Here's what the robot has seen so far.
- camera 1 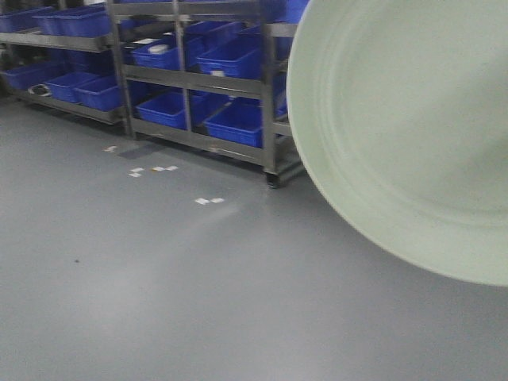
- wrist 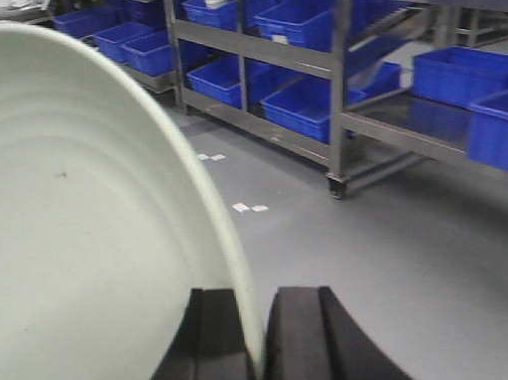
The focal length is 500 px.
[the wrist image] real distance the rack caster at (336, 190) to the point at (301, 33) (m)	0.67
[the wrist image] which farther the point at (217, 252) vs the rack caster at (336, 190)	rack caster at (336, 190)
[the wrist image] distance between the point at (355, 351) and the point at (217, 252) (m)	0.05
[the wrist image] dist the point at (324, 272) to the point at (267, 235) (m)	0.30
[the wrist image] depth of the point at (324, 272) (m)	1.70
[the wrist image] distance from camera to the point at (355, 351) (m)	0.09
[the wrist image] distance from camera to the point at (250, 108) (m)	2.54
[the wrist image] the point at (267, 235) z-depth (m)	1.92
